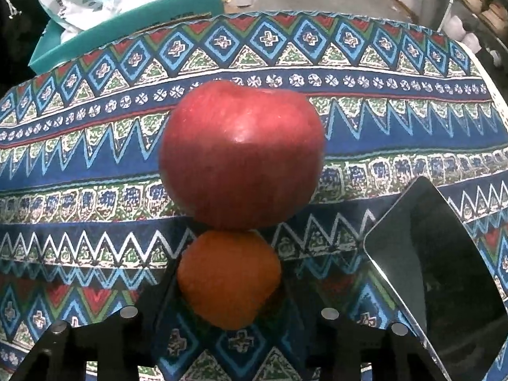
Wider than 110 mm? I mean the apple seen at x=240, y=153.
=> no
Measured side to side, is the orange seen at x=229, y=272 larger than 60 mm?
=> no
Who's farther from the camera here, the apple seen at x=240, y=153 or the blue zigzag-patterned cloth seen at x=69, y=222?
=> the blue zigzag-patterned cloth
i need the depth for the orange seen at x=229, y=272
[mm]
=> around 92 mm
